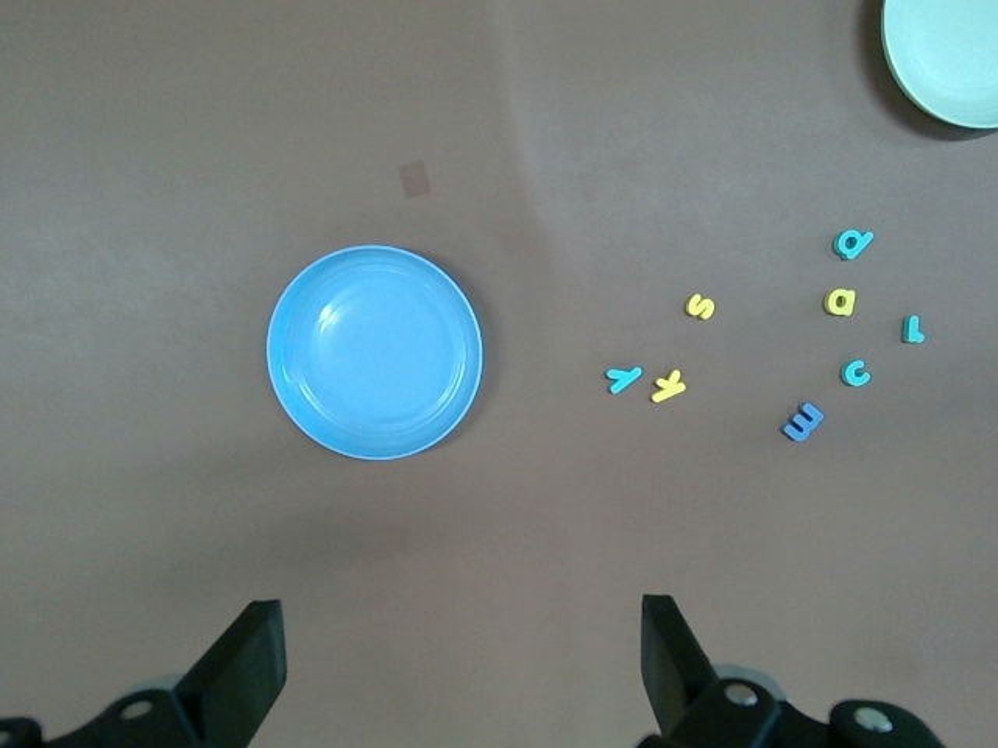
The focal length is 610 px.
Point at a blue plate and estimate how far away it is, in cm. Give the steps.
Location: (376, 335)
Endpoints: (267, 352), (481, 352)
Size in pixels = 481 - 267 = 214 px
Real size ≈ 19.5 cm
Depth = focal length · real size / size in pixels = 610 · 19.5 / 214 = 55.6 cm
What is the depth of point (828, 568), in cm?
62.0
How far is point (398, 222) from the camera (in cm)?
56.1
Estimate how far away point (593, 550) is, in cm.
61.2
